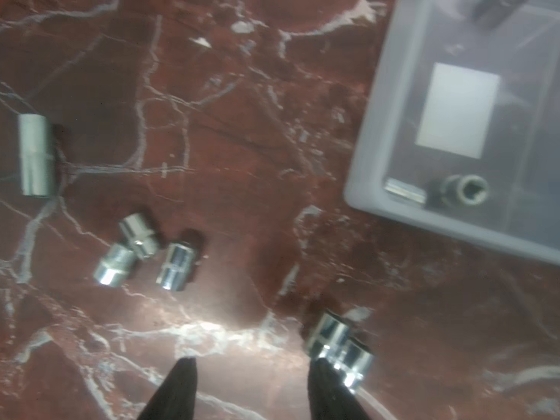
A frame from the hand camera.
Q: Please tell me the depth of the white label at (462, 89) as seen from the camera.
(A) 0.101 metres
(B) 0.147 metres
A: (B) 0.147 metres
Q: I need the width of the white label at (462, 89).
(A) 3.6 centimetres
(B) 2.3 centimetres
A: (A) 3.6 centimetres
